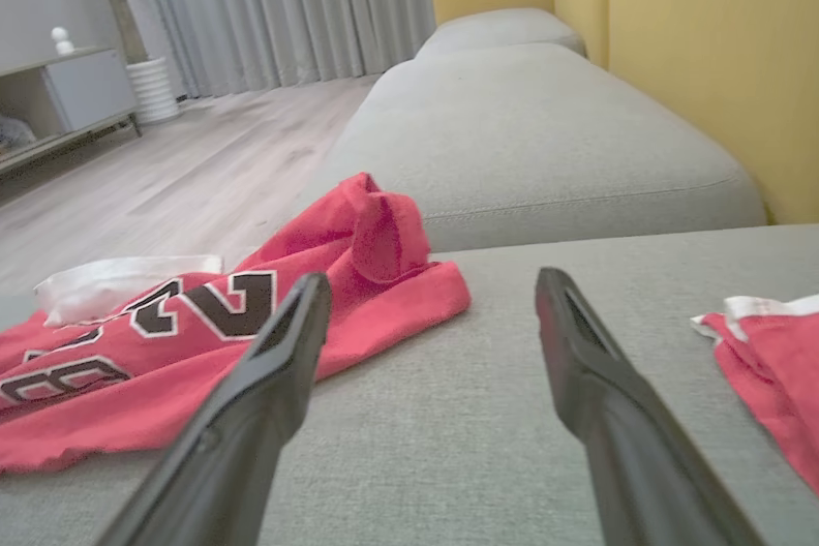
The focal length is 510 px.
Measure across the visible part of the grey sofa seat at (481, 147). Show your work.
True size ≈ 49.8 cm
Edges: (326, 160), (697, 130)
Size in the image = √((697 - 326)² + (160 - 130)²) = 372 px
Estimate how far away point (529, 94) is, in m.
0.85
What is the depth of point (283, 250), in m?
0.36
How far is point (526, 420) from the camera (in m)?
0.23
